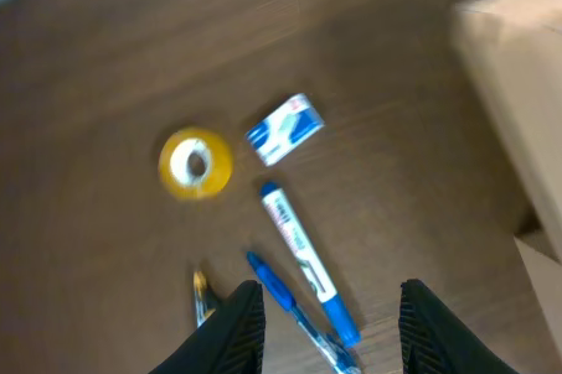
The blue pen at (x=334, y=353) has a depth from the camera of 12.2in.
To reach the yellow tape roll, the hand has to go left.
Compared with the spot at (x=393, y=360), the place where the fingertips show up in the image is higher.
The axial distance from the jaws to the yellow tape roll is 9.3in.
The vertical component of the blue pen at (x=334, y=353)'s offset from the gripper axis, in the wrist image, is 7.9in down.
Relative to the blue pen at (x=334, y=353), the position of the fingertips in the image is higher.
